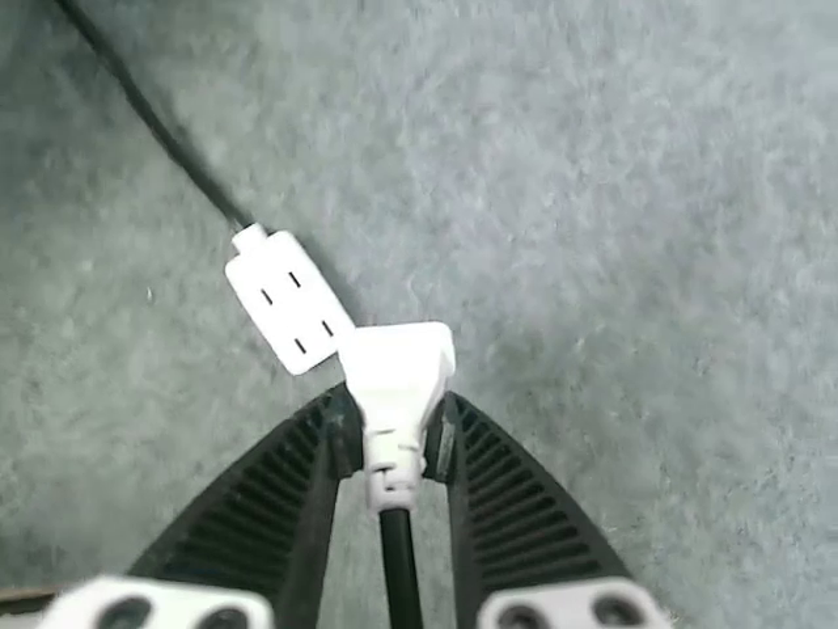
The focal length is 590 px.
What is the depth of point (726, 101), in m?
0.273
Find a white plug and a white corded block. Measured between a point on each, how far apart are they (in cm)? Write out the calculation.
White plug: pixel (297, 313), depth ~ 21.8 cm
White corded block: pixel (400, 367), depth ~ 12.2 cm
Offset across the image ~ 4.4 cm
Depth offset = 21.8 - 12.2 = 9.6 cm
Distance = sqrt(offset across the image**2 + depth offset**2) = sqrt(4.4**2 + 9.6**2) = 10.6 cm
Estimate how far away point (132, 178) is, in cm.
21.8
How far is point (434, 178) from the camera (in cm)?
24.3
